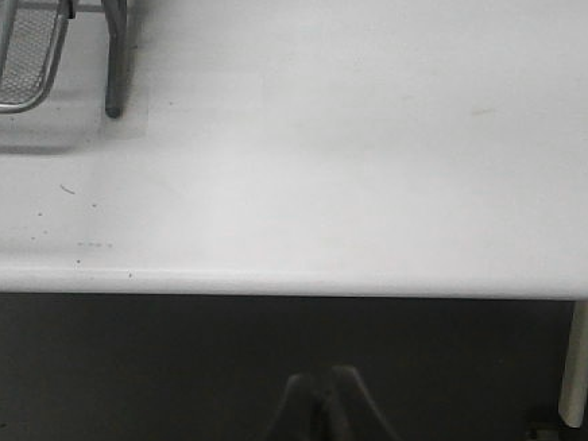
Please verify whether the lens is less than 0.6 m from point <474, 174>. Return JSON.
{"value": true}
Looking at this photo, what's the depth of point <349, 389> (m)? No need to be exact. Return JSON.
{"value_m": 0.10}
